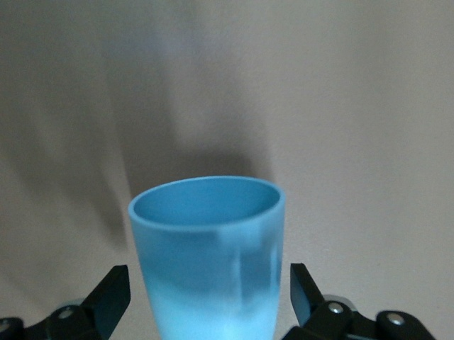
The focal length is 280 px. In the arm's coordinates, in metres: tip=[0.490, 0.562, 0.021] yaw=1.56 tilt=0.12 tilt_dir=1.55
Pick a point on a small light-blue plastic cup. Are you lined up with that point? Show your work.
Small light-blue plastic cup: at (208, 233)
Spot straight below the gripper: (210, 270)
Gap right in the image ≈ -0.002 m
Gap up in the image ≈ 0.038 m
Image right, in the arm's axes = (cos(yaw), sin(yaw)) = (cos(1.56), sin(1.56)) = (0.011, 1.000)
Image up, in the arm's axes = (-sin(yaw), cos(yaw)) = (-1.000, 0.011)
Move = gap right × image right + gap up × image up = -0.002 × (0.011, 1.000) + 0.038 × (-1.000, 0.011) = (-0.038, -0.002) m
New position = tip + move = (0.490, 0.562) + (-0.038, -0.002) = (0.452, 0.560) m
Length of the move = √((-0.038)² + (-0.002)²) = 0.038 m
Lined up (within 0.02 m)? 0.038 ≥ 0.02, so no
